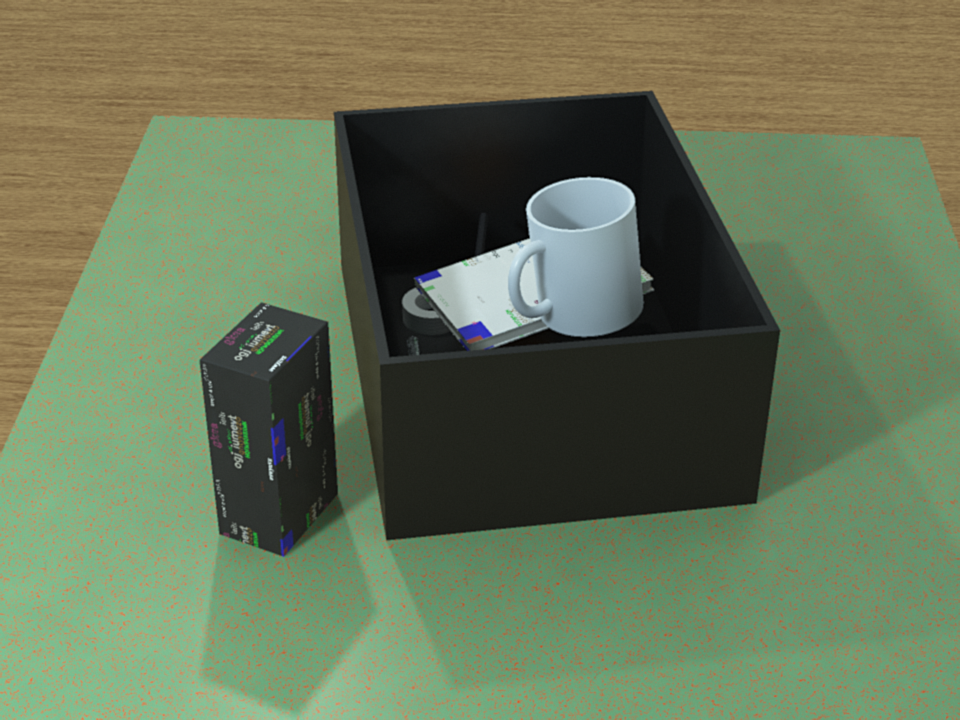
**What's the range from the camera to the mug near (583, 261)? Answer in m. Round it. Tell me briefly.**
The mug near (583, 261) sits about 1.3 m away.

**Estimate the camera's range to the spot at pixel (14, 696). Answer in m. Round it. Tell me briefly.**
The spot at pixel (14, 696) sits about 1.2 m away.

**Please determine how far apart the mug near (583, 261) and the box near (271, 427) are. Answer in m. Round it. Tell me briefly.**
My estimate is 0.3 m.

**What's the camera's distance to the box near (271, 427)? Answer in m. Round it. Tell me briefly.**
Close to 1.2 m.

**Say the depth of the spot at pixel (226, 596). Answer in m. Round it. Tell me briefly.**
Depth: 1.2 m.

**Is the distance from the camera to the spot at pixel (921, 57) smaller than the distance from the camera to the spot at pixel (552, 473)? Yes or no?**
No

